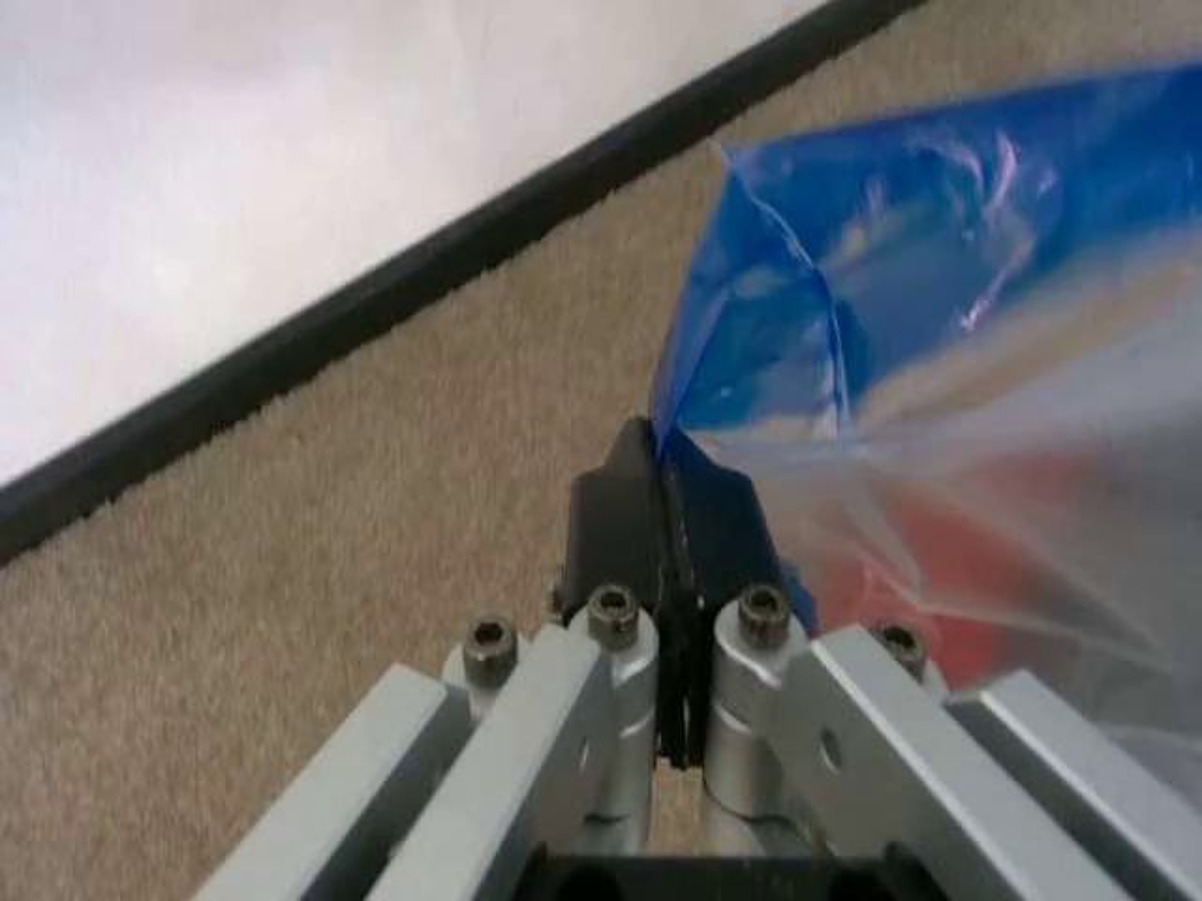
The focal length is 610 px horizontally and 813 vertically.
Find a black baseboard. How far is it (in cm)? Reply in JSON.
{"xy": [378, 299], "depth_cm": 40.9}
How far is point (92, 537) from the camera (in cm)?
39.6
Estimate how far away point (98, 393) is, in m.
0.338
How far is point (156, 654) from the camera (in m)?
0.383
